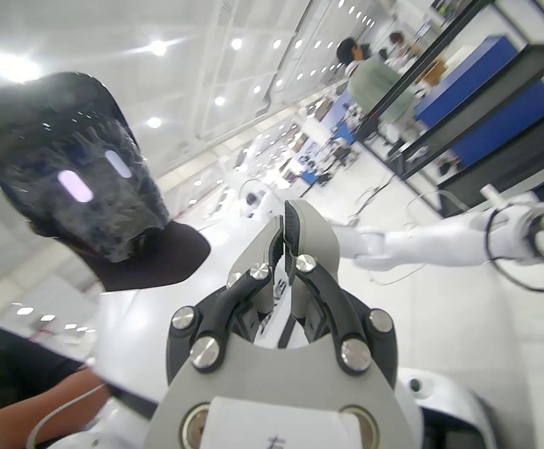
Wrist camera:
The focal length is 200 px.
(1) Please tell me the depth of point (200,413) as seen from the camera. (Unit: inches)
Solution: 1.9 inches.
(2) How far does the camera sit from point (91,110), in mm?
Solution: The depth is 217 millimetres.
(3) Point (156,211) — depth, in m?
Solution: 0.285 metres, roughly.
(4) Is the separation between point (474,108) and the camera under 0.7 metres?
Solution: no
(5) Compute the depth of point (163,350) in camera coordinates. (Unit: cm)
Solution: It's 20.7 centimetres away.
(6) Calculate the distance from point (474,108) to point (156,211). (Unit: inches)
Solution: It comes to 56.7 inches.
